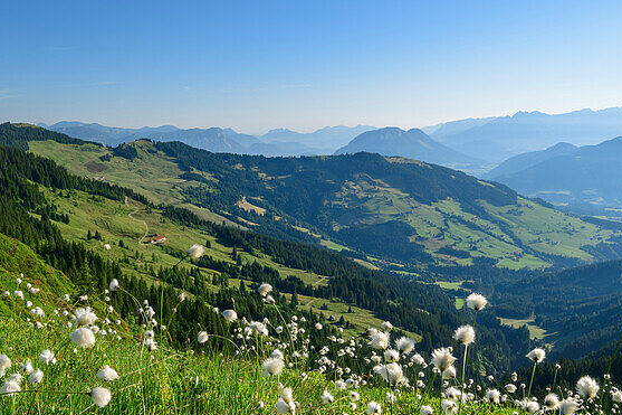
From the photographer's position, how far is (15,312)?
13550 millimetres

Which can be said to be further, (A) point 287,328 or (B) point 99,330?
(A) point 287,328

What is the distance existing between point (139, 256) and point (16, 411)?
1949mm

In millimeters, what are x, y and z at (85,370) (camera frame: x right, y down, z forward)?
(-3235, 2366, 6557)

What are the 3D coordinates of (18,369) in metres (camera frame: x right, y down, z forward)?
(-3.57, 2.00, 5.57)

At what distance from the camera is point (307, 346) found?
1444 centimetres

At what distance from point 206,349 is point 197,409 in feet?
16.6

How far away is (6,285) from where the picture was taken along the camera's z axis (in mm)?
43066

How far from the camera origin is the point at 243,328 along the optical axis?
9.34 meters

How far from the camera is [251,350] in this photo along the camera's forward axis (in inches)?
396

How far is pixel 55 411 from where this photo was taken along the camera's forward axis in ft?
15.0

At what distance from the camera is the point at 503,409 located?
35.1 ft

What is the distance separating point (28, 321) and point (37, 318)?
0.72 meters

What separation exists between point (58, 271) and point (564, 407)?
259 ft

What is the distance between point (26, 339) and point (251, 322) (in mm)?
4193

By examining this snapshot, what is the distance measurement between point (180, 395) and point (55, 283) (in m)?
63.2

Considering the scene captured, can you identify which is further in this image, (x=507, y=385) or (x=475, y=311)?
(x=507, y=385)

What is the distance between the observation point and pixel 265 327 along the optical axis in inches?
306

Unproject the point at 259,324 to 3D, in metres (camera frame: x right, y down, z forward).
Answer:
(-0.87, 1.99, 7.74)

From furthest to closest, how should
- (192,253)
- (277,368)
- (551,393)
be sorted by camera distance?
(551,393)
(192,253)
(277,368)

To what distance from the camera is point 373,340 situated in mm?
5676

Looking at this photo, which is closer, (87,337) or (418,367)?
(87,337)

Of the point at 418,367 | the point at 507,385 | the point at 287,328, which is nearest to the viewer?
the point at 507,385
